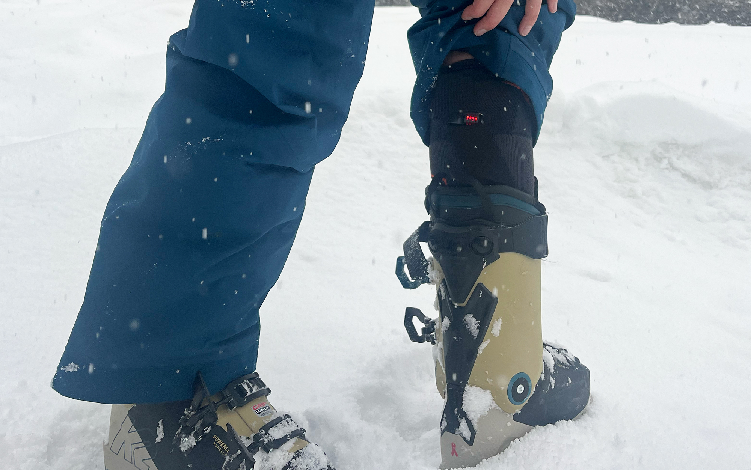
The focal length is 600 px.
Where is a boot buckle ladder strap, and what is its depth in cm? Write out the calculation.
Pixel: (263, 440)
Edge pixels: (223, 467), (296, 424)
Size in the image = √((296 - 223)² + (467 - 424)²) = 85 px
True size ≈ 8.7 cm
Depth = focal length · true size / size in the image = 600 · 8.7 / 85 = 61.4 cm
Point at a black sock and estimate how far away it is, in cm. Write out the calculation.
Pixel: (481, 129)
Edge pixels: (450, 66), (532, 195)
Size in the image = √((532 - 450)² + (195 - 66)²) = 153 px
True size ≈ 17.7 cm
Depth = focal length · true size / size in the image = 600 · 17.7 / 153 = 69.4 cm
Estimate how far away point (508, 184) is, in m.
0.69
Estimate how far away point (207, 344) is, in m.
0.62
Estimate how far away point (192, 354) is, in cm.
61.7
